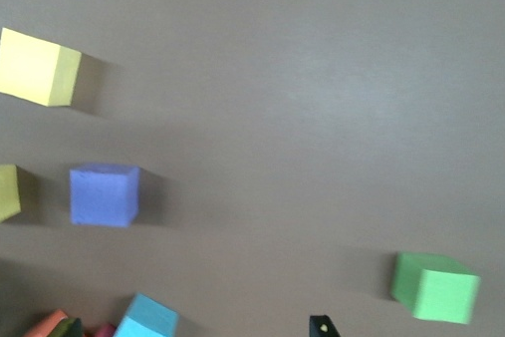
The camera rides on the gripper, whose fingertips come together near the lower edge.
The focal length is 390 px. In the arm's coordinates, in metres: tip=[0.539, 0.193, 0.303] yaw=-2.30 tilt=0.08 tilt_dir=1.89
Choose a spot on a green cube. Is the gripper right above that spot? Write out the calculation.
Green cube: pixel (435, 286)
Where the gripper would land: (221, 183)
Error right in the image ≈ 0.240 m
Error up in the image ≈ -0.108 m
Image right, in the arm's axes = (cos(yaw), sin(yaw)) = (cos(-2.30), sin(-2.30)) = (-0.666, -0.746)
Image up, in the arm's axes = (-sin(yaw), cos(yaw)) = (0.746, -0.666)
Move = error right · image right + error up · image up = 0.240 · (-0.666, -0.746) + (-0.108) · (0.746, -0.666) = (-0.240, -0.107) m
New position = tip + move = (0.539, 0.193) + (-0.240, -0.107) = (0.299, 0.086) m
Distance to move = √((-0.240)² + (-0.107)²) = 0.263 m
Lined up (within 0.02 m)? 0.263 ≥ 0.02, so no
